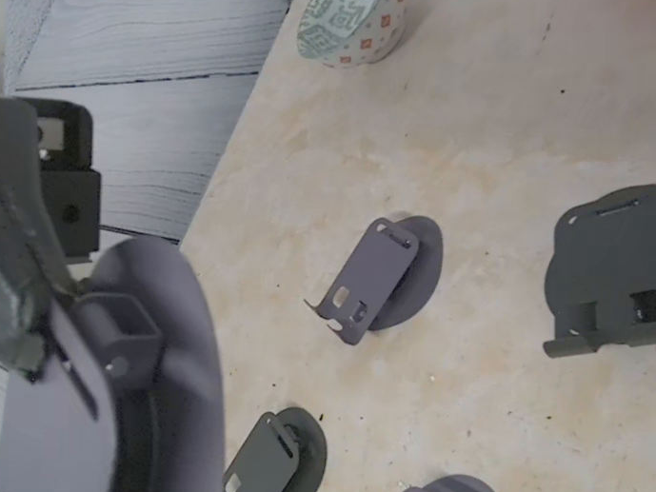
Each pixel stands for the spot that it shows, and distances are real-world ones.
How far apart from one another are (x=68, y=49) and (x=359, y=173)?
38.7cm

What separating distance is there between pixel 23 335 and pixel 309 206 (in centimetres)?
45.4

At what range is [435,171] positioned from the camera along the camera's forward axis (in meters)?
0.479

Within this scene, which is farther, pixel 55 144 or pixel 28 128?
pixel 55 144

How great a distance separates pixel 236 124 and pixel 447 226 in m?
0.452

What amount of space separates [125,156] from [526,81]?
0.480 meters

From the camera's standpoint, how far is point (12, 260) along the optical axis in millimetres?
124

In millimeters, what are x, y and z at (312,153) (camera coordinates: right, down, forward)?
(-17, -77, 609)

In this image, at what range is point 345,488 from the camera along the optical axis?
0.404 m

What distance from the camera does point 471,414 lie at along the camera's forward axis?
14.49 inches

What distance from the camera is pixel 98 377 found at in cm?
11.3

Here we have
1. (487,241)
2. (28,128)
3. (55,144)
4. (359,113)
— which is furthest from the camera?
(359,113)

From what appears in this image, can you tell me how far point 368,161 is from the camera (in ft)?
1.775

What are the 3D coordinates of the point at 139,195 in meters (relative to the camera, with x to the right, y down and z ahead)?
(-0.233, -0.054, 0.769)

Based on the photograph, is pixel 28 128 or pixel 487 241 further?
pixel 487 241

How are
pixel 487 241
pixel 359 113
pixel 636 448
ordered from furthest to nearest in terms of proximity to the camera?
pixel 359 113, pixel 487 241, pixel 636 448

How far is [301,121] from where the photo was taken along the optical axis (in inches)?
25.60

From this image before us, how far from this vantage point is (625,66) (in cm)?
40.8

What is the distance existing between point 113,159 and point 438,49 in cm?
40.4

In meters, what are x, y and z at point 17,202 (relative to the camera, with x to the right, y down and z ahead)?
(-0.070, -0.009, 0.138)

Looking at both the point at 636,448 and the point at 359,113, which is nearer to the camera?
the point at 636,448

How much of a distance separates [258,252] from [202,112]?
27.9 centimetres

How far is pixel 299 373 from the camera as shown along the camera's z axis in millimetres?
483
